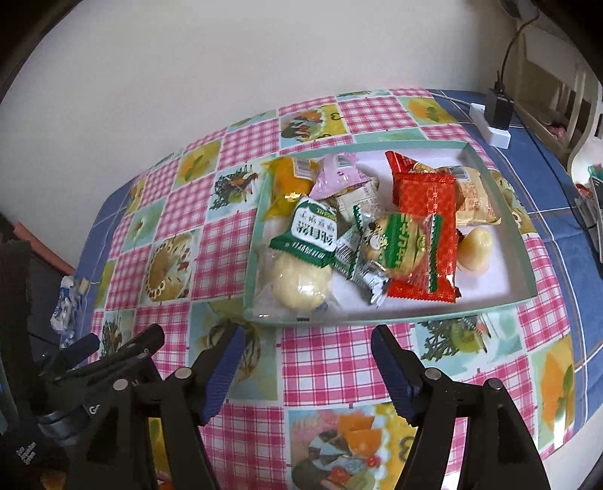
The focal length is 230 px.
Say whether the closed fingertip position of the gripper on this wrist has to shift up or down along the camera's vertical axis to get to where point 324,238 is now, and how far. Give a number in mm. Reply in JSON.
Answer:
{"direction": "up", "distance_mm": 59}

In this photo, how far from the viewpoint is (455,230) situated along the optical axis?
17.3 cm

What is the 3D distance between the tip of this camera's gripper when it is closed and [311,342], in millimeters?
92

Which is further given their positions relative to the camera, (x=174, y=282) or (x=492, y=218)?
(x=174, y=282)

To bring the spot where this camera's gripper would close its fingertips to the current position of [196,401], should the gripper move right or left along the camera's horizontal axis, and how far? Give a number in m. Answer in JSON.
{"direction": "left", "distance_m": 0.039}

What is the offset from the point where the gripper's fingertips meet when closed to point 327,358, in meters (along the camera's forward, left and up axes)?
(0.073, -0.019, -0.050)

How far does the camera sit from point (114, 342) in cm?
28.0

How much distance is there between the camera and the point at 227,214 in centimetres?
32.5

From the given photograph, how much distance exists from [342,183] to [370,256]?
0.291 feet

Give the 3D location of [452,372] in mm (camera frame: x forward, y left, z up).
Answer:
(163, -132, -96)

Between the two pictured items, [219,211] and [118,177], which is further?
[118,177]

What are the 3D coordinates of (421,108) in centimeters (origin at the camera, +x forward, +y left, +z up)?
(34.0, -22.9, 31.2)

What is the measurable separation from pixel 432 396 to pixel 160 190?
0.57 metres

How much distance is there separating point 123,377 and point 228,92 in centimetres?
54.3

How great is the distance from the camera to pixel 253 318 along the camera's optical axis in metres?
0.20

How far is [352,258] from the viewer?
0.20 m

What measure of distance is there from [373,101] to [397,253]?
0.38 meters

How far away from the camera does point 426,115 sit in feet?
1.07

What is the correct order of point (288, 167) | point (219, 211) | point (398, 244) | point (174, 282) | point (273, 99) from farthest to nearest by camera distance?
point (273, 99), point (219, 211), point (174, 282), point (288, 167), point (398, 244)

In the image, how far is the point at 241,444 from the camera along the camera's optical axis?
0.17 metres

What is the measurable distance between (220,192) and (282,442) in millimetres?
362

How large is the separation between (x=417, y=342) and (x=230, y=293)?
0.21m

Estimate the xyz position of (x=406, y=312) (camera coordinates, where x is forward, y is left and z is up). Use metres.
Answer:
(0.199, -0.093, -0.044)

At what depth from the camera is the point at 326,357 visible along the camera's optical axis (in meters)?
0.20

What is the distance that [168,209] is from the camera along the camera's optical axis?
38.5 cm

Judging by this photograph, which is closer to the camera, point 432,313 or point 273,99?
point 432,313

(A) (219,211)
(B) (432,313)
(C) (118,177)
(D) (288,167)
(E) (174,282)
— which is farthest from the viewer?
(C) (118,177)
